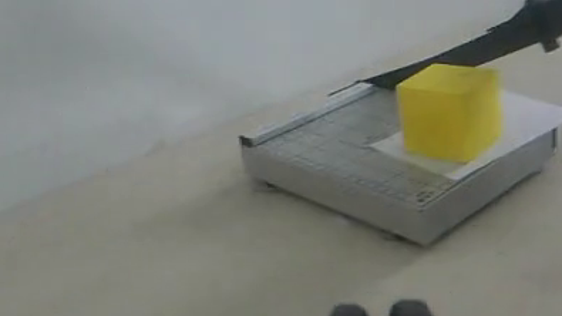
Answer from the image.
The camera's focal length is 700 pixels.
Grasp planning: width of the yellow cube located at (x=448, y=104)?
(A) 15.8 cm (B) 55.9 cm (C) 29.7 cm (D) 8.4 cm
D

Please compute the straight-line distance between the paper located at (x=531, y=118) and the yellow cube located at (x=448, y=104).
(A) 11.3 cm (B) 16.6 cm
A

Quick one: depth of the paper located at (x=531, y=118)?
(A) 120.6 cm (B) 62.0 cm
B

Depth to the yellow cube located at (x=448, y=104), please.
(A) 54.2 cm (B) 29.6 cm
A

